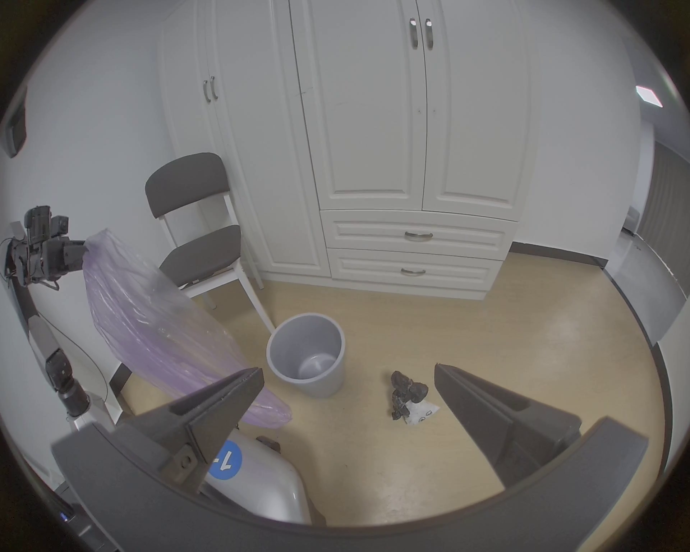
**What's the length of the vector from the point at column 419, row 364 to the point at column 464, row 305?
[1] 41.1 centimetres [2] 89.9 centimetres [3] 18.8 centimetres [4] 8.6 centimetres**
1

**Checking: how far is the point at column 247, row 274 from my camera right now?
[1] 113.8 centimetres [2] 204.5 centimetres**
1

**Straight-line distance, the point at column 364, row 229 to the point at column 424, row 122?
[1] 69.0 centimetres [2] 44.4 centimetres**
2

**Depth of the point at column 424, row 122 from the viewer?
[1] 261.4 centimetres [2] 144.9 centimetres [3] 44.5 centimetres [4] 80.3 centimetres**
3

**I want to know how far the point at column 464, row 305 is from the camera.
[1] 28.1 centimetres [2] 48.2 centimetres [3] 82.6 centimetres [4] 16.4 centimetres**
3

